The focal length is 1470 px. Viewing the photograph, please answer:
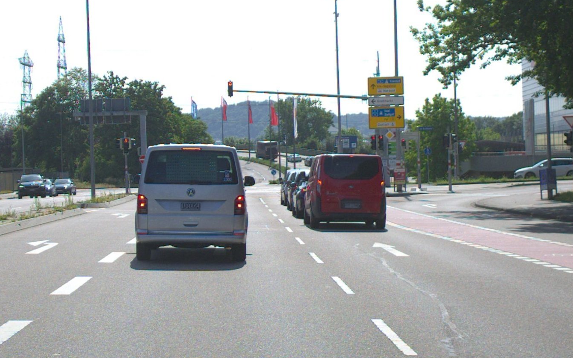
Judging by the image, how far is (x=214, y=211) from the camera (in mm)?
23358

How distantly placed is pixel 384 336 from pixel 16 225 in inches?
848

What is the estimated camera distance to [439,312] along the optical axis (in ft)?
51.6

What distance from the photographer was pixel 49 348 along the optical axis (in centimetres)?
1232

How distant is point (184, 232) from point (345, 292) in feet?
19.1

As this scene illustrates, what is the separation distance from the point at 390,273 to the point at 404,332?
24.6 ft

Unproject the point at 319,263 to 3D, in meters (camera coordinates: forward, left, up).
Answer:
(23.49, -0.52, -1.35)

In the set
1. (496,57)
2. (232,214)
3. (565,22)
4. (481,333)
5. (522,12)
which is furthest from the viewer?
(496,57)

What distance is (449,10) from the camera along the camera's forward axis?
54.6 meters

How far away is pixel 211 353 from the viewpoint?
12062mm

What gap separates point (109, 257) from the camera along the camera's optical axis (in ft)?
80.2

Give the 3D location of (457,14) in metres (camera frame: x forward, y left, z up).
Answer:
(54.75, -6.34, 6.06)

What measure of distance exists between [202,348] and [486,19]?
41.1m

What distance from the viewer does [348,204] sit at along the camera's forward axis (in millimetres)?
38181

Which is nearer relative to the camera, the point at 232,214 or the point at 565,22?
the point at 232,214

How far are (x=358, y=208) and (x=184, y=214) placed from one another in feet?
50.0

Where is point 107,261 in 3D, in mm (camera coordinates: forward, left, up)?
(23387, 2859, -1320)

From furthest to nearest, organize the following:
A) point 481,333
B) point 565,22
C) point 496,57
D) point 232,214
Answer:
point 496,57 > point 565,22 > point 232,214 > point 481,333

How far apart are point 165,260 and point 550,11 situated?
75.3 ft

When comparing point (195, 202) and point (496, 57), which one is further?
point (496, 57)

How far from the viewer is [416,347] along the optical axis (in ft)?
41.7

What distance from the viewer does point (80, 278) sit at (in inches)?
769

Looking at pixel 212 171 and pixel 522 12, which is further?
pixel 522 12
